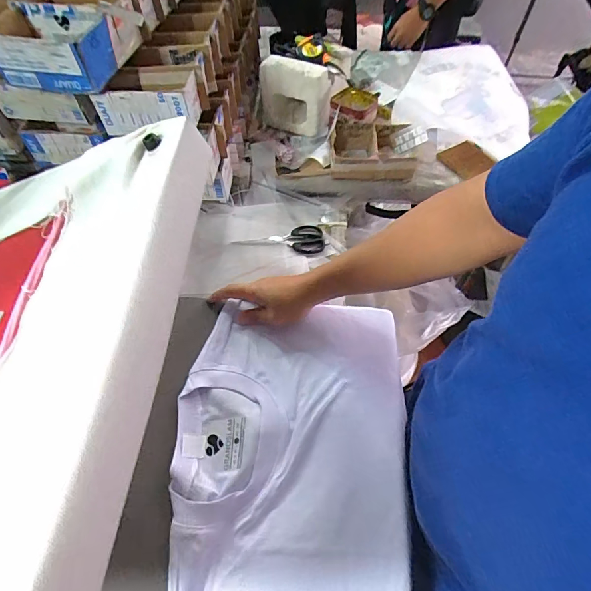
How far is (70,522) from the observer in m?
0.186

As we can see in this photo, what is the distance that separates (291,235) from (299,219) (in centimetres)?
5.3

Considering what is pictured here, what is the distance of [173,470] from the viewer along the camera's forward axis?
0.444 metres

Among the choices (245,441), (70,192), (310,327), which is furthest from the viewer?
(310,327)

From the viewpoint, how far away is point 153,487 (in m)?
0.438

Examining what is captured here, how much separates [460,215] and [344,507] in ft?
1.086

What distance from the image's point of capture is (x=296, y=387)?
1.624 ft

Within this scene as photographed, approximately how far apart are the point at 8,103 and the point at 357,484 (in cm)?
82.9

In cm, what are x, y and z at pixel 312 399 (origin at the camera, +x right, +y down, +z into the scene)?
(2.1, 12.8, 48.5)

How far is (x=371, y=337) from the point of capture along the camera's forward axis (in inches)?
20.97

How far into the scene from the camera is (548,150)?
12.09 inches

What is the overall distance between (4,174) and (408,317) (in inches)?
40.54

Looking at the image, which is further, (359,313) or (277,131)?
(277,131)

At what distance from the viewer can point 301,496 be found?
432mm

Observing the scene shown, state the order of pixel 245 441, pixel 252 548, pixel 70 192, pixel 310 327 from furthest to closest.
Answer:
pixel 310 327 > pixel 245 441 > pixel 252 548 > pixel 70 192

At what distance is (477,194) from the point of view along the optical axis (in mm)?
382

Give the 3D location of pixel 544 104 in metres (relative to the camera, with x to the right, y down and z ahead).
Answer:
(0.918, -0.704, 1.455)

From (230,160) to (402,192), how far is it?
0.376 metres

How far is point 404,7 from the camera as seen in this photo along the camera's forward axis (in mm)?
1233

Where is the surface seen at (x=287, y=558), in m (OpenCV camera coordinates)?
(-0.009, 0.270, 0.406)

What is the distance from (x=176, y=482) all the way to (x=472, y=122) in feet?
3.320

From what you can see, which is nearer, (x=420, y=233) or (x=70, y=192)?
(x=70, y=192)

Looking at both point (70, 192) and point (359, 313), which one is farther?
point (359, 313)
